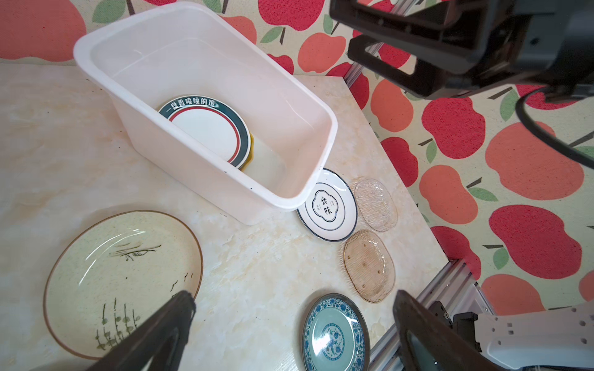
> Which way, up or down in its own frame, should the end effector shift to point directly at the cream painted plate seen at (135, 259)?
Down.
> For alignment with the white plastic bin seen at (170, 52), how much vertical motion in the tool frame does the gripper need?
11.4 centimetres up.
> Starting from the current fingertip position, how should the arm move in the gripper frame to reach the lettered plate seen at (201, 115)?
18.9 centimetres to the left / 0.7 centimetres up / 39.7 centimetres forward.
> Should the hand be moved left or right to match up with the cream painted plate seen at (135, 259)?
Left.
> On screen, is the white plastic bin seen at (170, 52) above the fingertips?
Yes.
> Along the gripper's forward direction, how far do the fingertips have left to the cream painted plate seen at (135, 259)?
About 17.6 centimetres.
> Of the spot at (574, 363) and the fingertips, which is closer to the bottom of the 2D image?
The spot at (574, 363).
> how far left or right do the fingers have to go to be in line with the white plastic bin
20.9 centimetres to the left.
